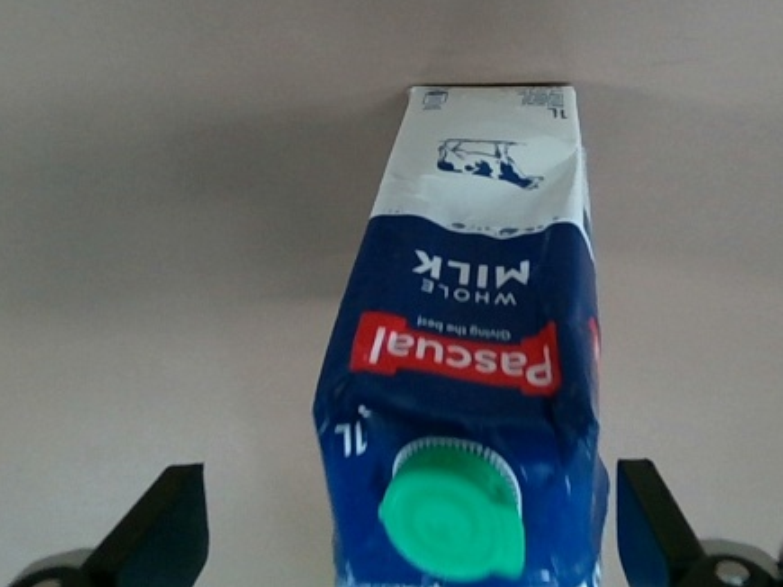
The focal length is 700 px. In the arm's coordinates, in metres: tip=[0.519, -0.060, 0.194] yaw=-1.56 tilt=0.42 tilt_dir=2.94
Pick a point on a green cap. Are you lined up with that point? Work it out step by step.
Green cap: pixel (450, 505)
Spot straight below the gripper: (412, 472)
Offset right in the image ≈ 0.010 m
Offset up in the image ≈ -0.002 m
Image right, in the arm's axes = (cos(yaw), sin(yaw)) = (cos(-1.56), sin(-1.56)) = (0.011, -1.000)
Image up, in the arm's axes = (-sin(yaw), cos(yaw)) = (1.000, 0.011)
Move = offset right × image right + offset up × image up = 0.010 × (0.011, -1.000) + (-0.002) × (1.000, 0.011) = (-0.002, -0.010) m
Goal = tip + move = (0.519, -0.060) + (-0.002, -0.010) = (0.517, -0.070) m
Length of the move = √((-0.002)² + (-0.010)²) = 0.010 m
Lined up (within 0.02 m)? 0.010 < 0.02, so yes
